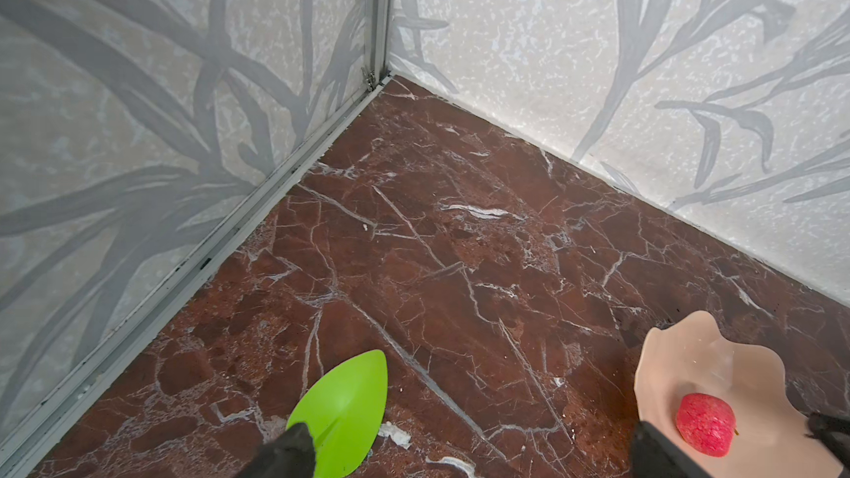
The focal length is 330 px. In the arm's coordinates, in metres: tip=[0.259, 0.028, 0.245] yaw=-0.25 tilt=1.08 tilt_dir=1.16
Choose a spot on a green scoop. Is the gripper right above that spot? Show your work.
Green scoop: at (348, 413)
Spot straight below the gripper: (384, 477)
Gap right in the picture: about -0.038 m
Gap up in the picture: about 0.044 m
Picture right, in the arm's axes = (cos(yaw), sin(yaw)) = (cos(-0.25), sin(-0.25)) = (0.969, -0.247)
Picture up, in the arm's axes = (-sin(yaw), cos(yaw)) = (0.247, 0.969)
Move = gap right * picture right + gap up * picture up = -0.038 * (0.969, -0.247) + 0.044 * (0.247, 0.969) = (-0.026, 0.052) m
Goal = tip + move = (0.259, 0.028) + (-0.026, 0.052) = (0.233, 0.080) m
Length of the move = sqrt((-0.026)^2 + 0.052^2) = 0.058 m
Lined up (within 0.02 m)? 0.058 >= 0.02, so no
